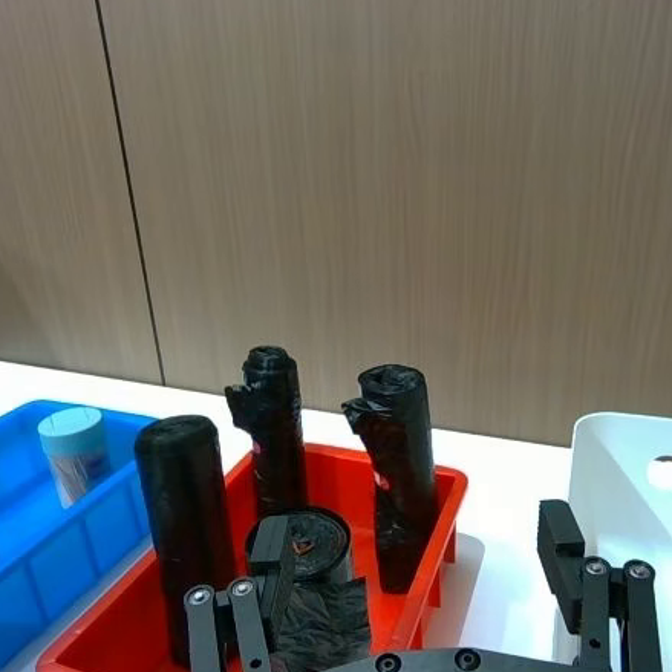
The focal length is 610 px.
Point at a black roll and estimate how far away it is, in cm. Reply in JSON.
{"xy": [178, 450], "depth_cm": 32.6}
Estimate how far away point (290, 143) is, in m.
0.599
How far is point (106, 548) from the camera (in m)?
0.450
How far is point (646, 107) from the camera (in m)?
0.497
